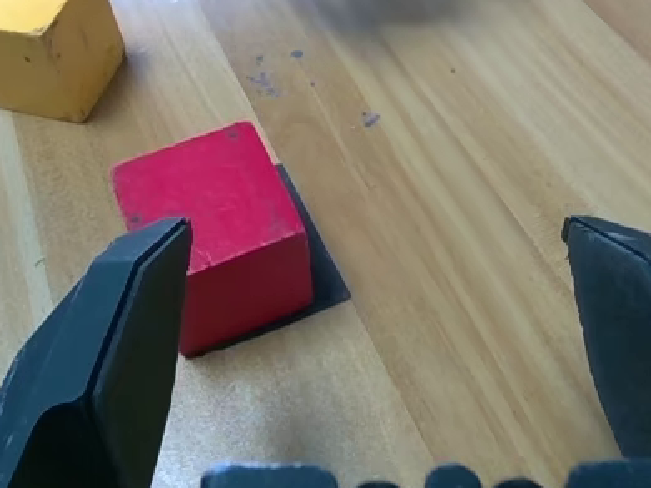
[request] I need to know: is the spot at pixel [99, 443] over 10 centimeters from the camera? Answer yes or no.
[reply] No
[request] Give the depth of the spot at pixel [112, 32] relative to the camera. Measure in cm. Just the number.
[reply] 23.5
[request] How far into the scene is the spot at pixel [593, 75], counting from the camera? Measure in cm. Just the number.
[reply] 23.2
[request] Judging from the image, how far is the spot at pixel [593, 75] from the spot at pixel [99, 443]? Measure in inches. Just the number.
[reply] 8.3
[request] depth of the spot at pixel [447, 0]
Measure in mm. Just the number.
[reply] 258
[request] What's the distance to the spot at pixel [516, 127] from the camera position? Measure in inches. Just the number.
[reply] 8.7
